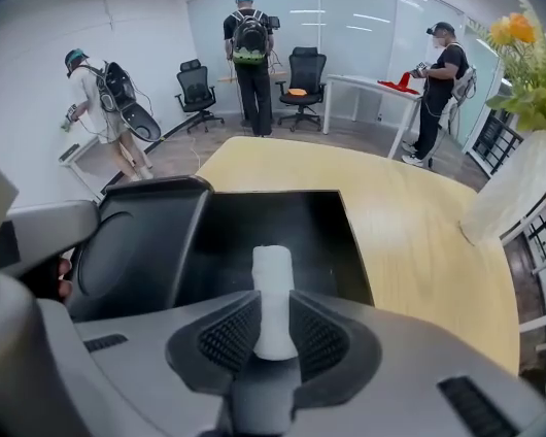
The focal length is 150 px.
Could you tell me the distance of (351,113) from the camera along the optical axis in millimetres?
2086

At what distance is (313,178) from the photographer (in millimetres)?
218

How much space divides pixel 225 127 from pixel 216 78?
1.117 metres

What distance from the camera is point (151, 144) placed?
6.751 feet

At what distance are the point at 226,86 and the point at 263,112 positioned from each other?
1.566 m

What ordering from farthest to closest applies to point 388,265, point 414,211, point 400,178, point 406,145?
point 406,145 → point 400,178 → point 414,211 → point 388,265

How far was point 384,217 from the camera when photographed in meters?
0.173

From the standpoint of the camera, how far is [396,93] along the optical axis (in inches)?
36.62

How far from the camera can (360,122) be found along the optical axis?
209.5 centimetres

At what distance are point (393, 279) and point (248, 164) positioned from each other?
0.251m

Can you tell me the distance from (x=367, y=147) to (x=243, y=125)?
1.776 meters

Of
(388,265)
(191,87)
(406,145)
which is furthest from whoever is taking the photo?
(191,87)

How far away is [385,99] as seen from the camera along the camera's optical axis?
1.702m

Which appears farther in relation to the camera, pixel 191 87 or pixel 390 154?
pixel 191 87

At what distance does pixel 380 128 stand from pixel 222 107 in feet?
9.476

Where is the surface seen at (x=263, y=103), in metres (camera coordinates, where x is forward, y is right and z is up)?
(1.496, -0.114, 1.275)

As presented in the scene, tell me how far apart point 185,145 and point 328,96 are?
1.973 meters

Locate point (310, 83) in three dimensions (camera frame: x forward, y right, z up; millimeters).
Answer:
(1686, 502, 1824)

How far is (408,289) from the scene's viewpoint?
0.400ft

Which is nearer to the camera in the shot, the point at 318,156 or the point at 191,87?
the point at 318,156

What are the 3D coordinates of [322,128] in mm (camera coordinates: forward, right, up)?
(1935, 693, 1259)

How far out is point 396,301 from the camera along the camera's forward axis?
0.118m

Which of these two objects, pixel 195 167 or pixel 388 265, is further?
pixel 195 167
